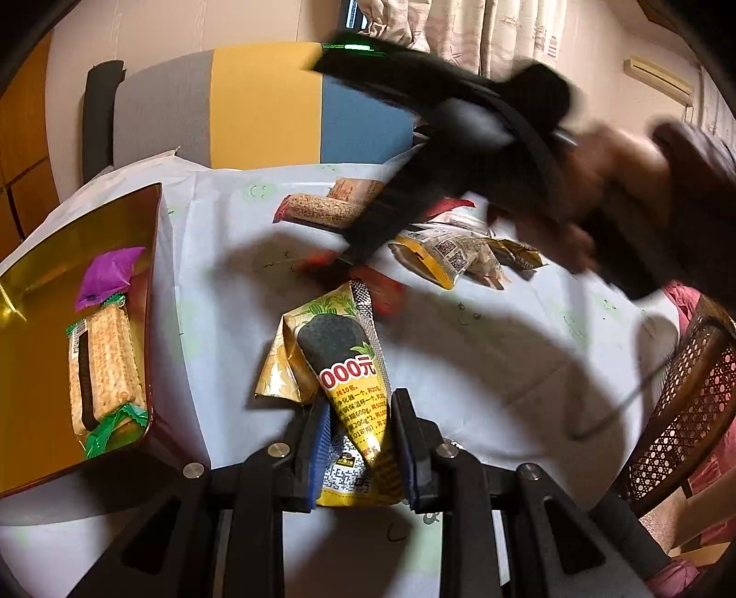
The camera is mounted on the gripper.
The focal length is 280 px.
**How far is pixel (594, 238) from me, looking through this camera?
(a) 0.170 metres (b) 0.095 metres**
b

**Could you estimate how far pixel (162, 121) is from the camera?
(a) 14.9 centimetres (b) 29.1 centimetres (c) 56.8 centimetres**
c

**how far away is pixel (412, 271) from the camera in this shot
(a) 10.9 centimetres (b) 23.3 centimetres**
b

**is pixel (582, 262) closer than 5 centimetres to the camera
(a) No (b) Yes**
a

